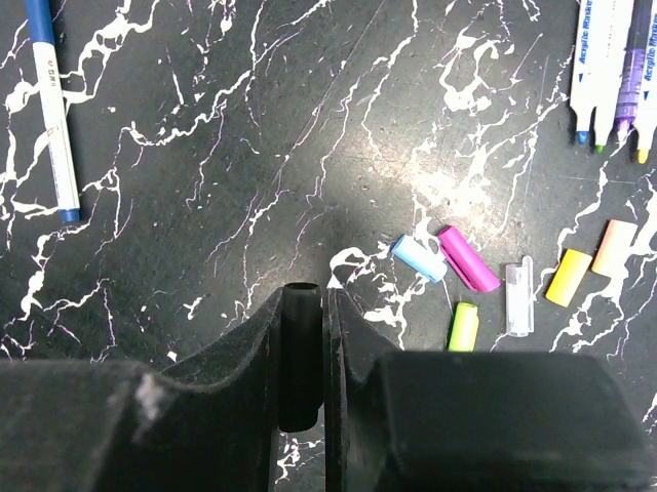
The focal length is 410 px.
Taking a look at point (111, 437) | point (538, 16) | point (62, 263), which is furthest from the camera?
point (62, 263)

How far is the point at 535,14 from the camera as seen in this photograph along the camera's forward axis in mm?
211

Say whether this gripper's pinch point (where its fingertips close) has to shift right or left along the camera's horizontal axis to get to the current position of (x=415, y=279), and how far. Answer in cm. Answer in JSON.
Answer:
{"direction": "right", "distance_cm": 5.7}

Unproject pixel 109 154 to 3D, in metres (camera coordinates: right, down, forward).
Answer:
(-0.129, -0.056, 0.236)

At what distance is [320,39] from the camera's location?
22.0cm

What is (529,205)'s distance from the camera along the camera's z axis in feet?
0.73

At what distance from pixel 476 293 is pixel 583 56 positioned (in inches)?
5.30

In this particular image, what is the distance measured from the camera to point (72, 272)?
0.25 meters

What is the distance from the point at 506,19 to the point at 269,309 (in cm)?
20.2

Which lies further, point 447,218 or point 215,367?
point 447,218

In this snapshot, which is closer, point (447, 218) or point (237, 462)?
point (237, 462)

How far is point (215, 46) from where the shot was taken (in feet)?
0.73

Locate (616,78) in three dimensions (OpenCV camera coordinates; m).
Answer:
(0.146, -0.087, 0.203)

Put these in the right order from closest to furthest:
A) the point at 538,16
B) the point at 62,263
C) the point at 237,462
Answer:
the point at 237,462, the point at 538,16, the point at 62,263

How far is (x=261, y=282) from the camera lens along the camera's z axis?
23.9 cm

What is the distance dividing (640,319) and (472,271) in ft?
0.34

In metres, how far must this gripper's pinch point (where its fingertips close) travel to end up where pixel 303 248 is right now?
0.09

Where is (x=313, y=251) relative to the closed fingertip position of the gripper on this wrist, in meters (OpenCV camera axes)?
(-0.001, -0.016, 0.085)

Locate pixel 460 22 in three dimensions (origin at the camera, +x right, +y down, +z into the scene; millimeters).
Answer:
(70, -122, 214)

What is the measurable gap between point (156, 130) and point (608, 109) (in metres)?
0.24

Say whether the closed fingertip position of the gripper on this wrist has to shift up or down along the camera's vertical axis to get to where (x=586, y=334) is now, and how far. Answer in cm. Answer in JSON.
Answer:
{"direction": "down", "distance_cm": 3.2}

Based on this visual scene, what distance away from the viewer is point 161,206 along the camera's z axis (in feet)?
0.78

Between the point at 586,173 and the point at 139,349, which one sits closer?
the point at 586,173

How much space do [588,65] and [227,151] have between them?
196 millimetres

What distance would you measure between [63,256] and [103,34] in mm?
133

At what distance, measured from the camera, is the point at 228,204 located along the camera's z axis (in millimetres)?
234

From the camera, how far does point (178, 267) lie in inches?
9.49
